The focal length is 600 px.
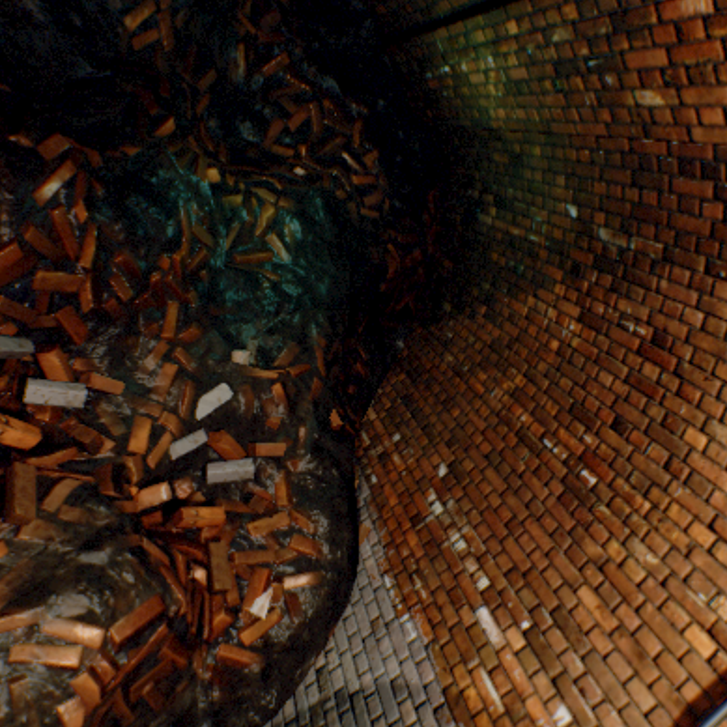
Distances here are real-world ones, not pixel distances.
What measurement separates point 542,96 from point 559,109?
164 millimetres

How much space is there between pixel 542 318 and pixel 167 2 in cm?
362

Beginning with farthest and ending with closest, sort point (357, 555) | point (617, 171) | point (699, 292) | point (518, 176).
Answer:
point (518, 176) → point (357, 555) → point (617, 171) → point (699, 292)

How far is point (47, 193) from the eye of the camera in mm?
3207

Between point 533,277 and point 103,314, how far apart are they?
312 cm

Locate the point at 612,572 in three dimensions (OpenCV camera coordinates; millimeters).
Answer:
(1335, 1129, 3186)

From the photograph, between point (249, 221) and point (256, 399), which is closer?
point (256, 399)

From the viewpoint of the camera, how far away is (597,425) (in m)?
3.72

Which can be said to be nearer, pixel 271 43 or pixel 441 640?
pixel 441 640

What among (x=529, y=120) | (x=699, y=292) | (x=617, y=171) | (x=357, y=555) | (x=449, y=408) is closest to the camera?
(x=699, y=292)

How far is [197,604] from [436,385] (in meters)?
2.83

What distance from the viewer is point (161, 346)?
160 inches

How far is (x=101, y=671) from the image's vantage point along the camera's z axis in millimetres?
2884

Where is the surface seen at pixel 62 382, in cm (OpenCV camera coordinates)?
(-178, 11, 354)

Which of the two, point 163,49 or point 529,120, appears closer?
point 529,120

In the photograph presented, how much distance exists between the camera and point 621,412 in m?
3.57

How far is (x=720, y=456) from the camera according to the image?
2913 mm

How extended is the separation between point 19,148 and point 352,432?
2.99 meters

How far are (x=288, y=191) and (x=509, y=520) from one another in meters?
3.33

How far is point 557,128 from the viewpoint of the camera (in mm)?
3782

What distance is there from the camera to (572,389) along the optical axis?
4.01m

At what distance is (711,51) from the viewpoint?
7.82 feet

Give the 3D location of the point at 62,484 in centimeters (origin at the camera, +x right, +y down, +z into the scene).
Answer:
(-166, 67, 328)
